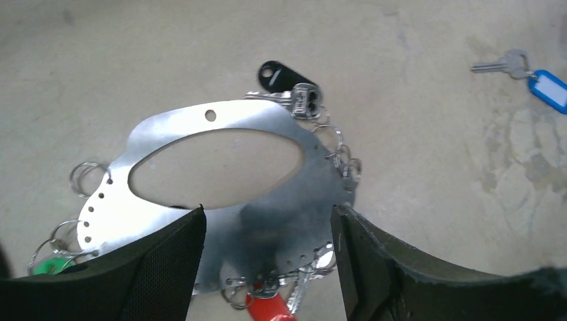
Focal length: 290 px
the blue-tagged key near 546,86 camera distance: 23 centimeters
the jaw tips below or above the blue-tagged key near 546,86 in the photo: below
